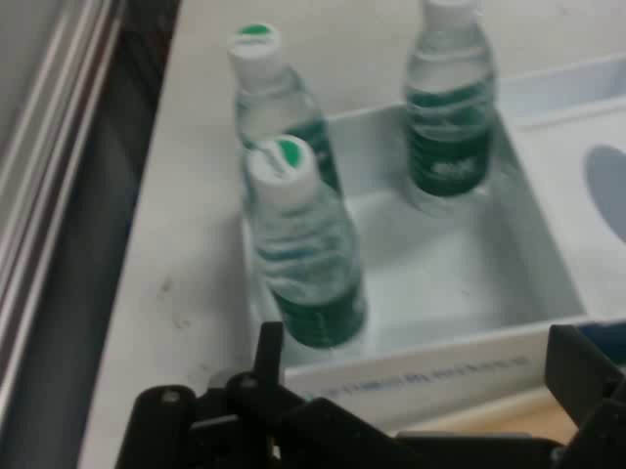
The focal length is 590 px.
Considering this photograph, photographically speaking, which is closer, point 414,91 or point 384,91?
point 414,91

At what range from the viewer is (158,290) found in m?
0.490

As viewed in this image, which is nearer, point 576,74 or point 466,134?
point 466,134

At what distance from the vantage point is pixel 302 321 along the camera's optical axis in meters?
0.364

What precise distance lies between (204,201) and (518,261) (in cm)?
27.2

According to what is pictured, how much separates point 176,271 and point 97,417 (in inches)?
5.03

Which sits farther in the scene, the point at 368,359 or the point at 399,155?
the point at 399,155

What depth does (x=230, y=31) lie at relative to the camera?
66.8 cm

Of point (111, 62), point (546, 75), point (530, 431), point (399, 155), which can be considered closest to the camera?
point (530, 431)

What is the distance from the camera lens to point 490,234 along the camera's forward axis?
18.07 inches

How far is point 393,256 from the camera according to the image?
0.463 meters

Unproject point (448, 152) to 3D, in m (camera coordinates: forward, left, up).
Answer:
(0.404, -0.092, 0.055)

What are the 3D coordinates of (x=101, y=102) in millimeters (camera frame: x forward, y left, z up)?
(807, 287, 179)

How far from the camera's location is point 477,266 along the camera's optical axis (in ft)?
1.463

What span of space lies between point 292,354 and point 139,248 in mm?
191

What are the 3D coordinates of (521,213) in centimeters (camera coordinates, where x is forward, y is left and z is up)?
(41.9, -14.7, 1.4)

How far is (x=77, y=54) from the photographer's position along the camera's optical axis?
0.790 metres

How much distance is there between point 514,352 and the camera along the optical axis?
0.352m

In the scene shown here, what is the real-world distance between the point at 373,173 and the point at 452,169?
0.312 ft

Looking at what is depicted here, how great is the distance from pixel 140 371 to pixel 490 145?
12.13 inches

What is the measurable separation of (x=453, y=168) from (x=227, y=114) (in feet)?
0.873

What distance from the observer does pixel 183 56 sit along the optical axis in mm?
660

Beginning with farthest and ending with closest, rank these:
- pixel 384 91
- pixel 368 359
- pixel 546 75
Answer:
pixel 384 91, pixel 546 75, pixel 368 359
